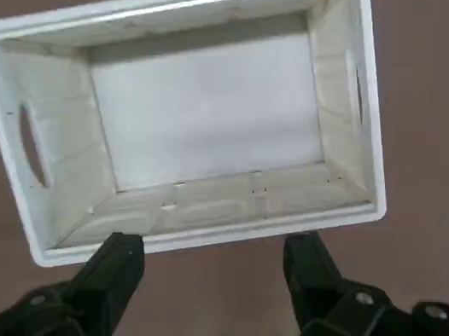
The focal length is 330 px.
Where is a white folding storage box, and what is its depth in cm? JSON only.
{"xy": [201, 114], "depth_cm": 54.5}
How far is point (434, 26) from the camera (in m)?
0.548
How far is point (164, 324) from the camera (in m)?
0.657
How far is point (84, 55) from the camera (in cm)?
52.3
